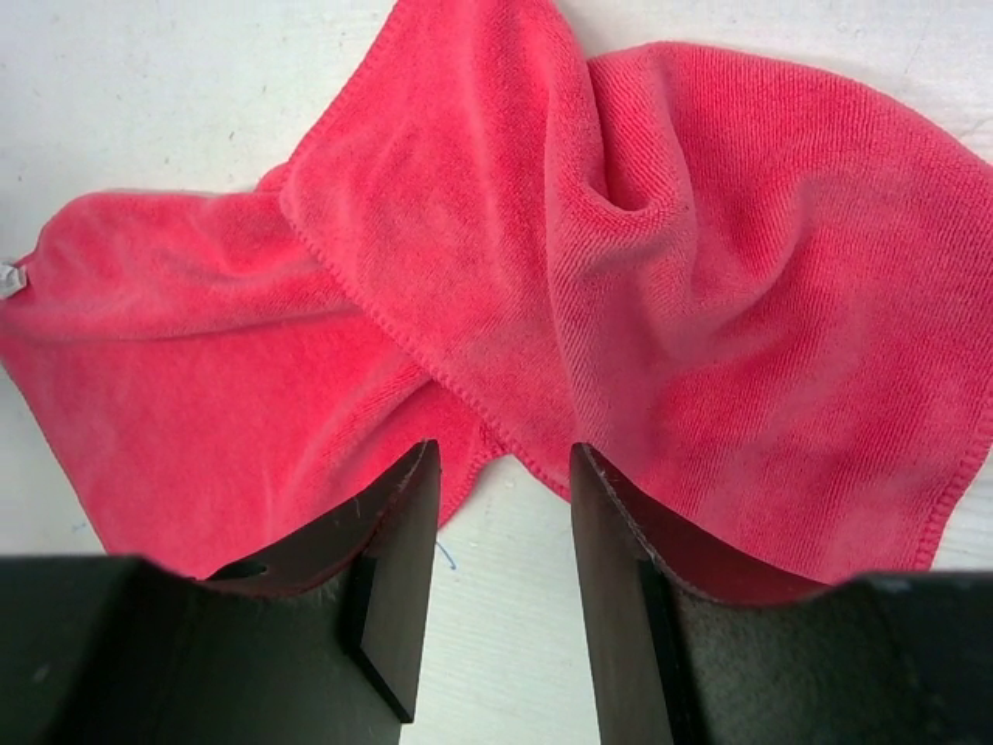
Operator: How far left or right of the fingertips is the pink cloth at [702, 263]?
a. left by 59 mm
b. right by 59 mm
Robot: b.
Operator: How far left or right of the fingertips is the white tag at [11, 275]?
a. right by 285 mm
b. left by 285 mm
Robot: b.
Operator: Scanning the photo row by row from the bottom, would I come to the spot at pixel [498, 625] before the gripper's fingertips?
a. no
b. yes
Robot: b.
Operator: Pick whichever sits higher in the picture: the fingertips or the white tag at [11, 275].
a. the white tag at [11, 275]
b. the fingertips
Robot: a.
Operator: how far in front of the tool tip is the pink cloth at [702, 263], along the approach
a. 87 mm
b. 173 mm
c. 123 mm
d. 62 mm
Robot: d.
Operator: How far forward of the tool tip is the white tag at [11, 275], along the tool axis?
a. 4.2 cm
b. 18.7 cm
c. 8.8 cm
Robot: b.
